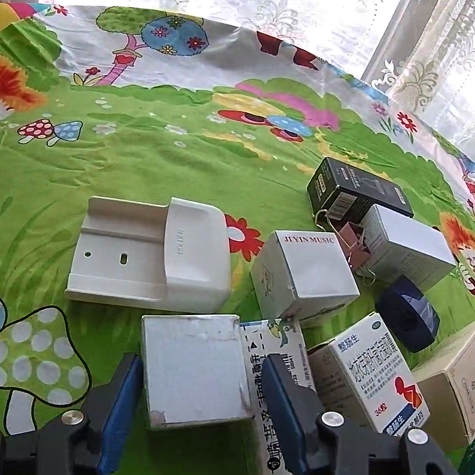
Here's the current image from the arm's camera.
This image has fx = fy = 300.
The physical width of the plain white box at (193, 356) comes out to 3.8 centimeters.
